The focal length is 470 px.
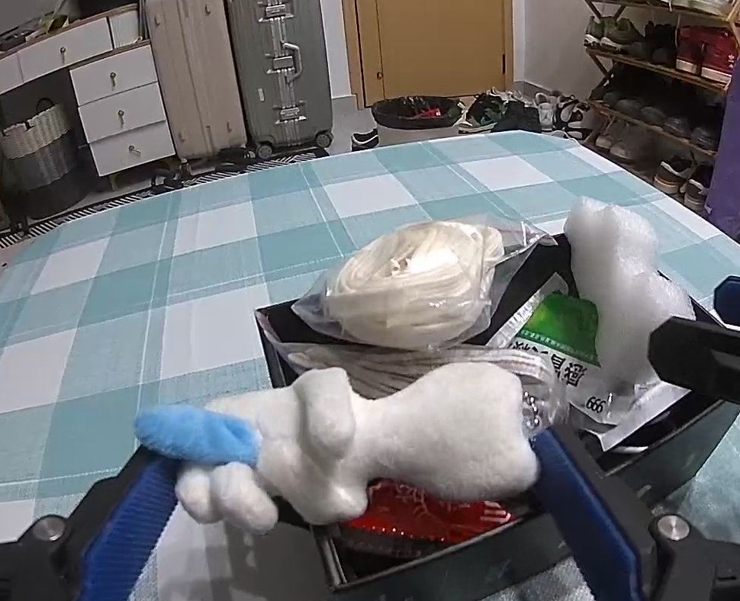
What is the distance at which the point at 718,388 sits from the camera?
10.3cm

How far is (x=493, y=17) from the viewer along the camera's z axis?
85.33 inches

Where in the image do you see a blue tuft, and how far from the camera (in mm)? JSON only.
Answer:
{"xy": [200, 434], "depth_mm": 93}

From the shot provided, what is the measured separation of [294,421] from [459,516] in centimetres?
6.0

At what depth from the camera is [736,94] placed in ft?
3.003

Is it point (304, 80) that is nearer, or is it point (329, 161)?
point (329, 161)

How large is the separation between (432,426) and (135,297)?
0.982 ft

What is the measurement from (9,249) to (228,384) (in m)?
1.858

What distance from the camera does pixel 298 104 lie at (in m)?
1.721

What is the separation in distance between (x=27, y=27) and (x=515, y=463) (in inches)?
87.93

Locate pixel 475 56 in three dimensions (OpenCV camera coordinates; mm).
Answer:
(586, -1340, 2289)

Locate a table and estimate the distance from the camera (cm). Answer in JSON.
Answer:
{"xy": [250, 221], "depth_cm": 41.3}

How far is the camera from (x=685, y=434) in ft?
0.409

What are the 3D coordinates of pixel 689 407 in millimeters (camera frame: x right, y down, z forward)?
(131, 44, 156)

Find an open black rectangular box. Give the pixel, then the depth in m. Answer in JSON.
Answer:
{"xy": [441, 586], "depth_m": 0.119}

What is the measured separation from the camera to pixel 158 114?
160.1cm

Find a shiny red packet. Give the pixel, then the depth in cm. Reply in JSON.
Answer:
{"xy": [425, 515], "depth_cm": 12.7}

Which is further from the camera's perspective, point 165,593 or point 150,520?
point 165,593

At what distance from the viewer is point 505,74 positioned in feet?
7.805

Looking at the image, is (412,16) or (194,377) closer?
(194,377)

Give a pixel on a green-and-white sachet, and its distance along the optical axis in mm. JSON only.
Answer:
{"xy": [556, 342], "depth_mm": 196}

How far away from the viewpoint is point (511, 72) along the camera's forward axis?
2375mm
